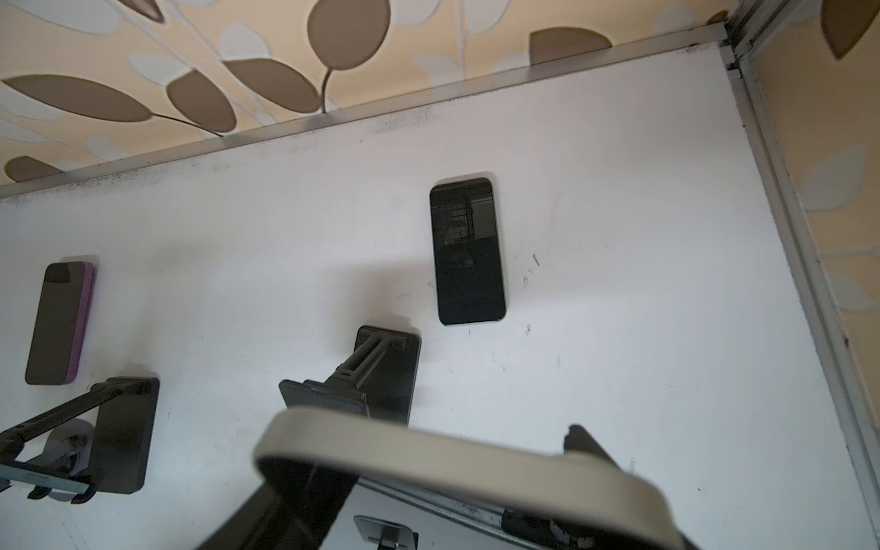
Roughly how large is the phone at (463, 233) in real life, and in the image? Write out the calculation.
Physical size: about 14.5 cm
Opposite edges: (458, 182), (473, 322)
Size in the image = sqrt((473 - 458)^2 + (322 - 182)^2) = 141 px
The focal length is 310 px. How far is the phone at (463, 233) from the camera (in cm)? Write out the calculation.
Distance from the camera = focal length * physical size / size in the image = 310 * 14.5 / 141 = 31.9 cm
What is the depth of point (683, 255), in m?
0.306
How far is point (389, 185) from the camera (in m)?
0.368
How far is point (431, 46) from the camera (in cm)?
36.2
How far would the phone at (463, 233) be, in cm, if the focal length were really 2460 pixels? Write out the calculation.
Distance from the camera = focal length * physical size / size in the image = 2460 * 14.5 / 141 = 253.0 cm
